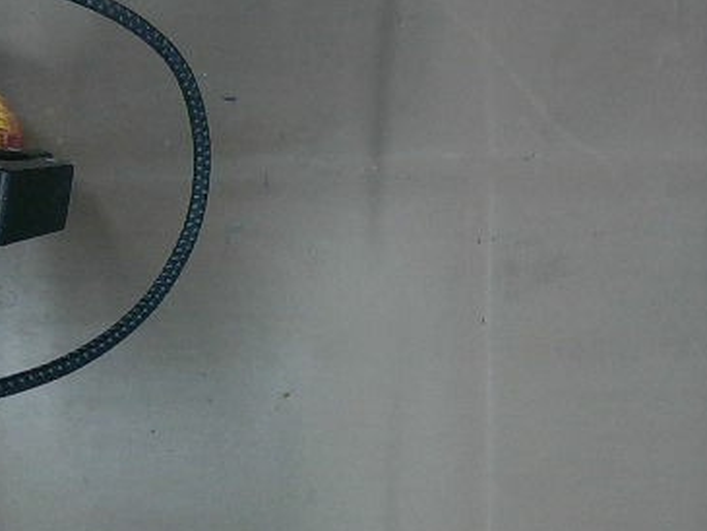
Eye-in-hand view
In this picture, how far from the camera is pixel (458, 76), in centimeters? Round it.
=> 41 cm
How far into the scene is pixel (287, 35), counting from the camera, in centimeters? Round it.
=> 42 cm
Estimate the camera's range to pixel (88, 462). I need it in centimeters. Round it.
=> 45 cm
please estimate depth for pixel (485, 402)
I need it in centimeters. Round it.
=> 43 cm
